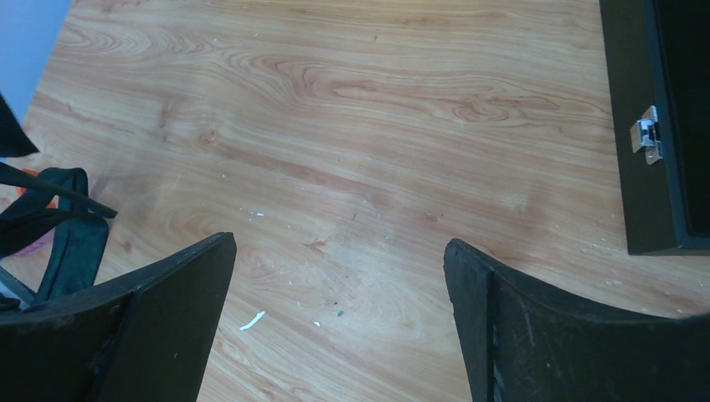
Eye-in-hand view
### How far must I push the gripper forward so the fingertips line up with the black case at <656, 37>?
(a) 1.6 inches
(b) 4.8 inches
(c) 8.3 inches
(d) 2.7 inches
b

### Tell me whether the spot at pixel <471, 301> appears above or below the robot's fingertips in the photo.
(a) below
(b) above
a

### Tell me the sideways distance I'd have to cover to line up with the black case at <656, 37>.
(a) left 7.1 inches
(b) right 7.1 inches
b

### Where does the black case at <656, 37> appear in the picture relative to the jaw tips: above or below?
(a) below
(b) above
b

